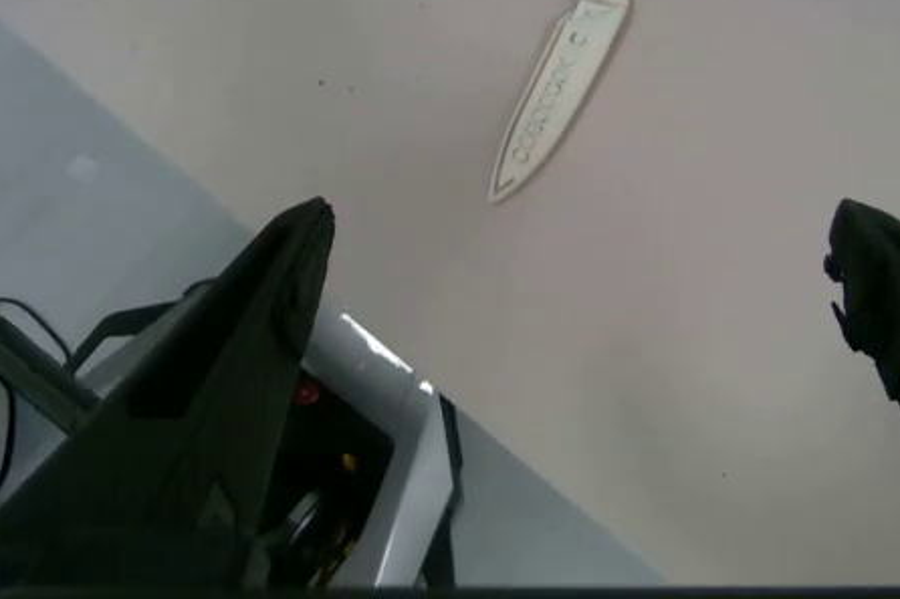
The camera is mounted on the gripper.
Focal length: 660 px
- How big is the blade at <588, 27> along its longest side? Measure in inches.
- 4.1 in.
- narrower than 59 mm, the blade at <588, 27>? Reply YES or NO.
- YES.
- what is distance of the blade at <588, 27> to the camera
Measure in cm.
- 30.6 cm.
